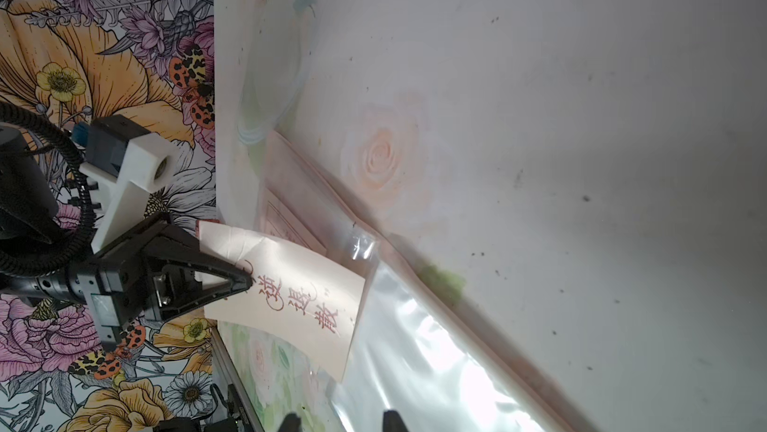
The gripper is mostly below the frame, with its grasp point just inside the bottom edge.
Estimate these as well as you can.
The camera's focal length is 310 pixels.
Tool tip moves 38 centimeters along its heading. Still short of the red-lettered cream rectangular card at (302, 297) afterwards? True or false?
False
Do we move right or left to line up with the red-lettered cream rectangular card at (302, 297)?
left
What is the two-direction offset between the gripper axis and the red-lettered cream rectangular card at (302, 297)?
Left by 3.3 centimeters; down by 6.8 centimeters
